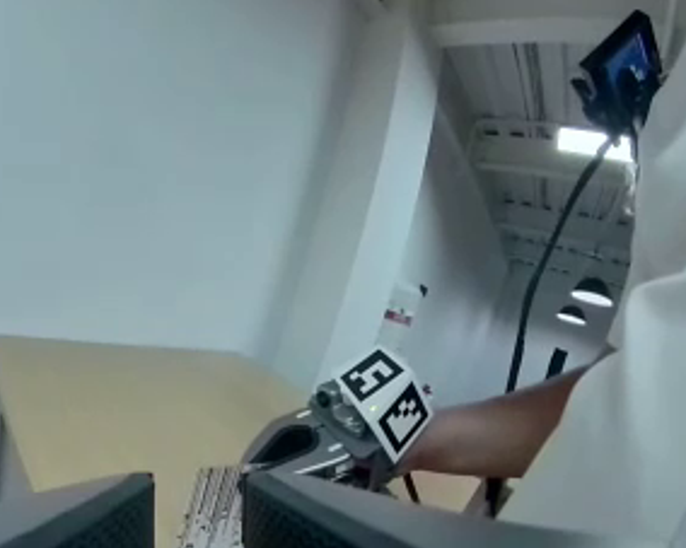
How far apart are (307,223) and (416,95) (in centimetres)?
82.9

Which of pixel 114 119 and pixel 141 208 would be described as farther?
pixel 141 208

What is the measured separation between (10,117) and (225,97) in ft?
2.224

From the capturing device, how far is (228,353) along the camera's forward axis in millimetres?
1332

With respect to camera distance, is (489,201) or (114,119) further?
(489,201)

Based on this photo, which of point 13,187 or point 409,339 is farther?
point 409,339

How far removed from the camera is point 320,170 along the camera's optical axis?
1.578 metres

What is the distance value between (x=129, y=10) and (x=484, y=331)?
5.292m

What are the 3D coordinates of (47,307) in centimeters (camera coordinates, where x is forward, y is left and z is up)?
(73.3, 75.6, -9.1)

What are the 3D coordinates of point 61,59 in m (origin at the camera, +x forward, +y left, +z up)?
(0.635, 0.631, 0.560)

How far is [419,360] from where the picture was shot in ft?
11.319

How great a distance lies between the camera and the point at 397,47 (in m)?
1.591

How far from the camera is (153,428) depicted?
0.600 m

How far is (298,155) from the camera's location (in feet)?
4.727

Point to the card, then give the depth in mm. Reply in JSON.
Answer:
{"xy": [208, 515], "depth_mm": 268}

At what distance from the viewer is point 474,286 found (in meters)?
4.341

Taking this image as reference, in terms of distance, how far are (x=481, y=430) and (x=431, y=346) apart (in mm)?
3303

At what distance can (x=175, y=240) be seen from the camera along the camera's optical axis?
1.046 metres
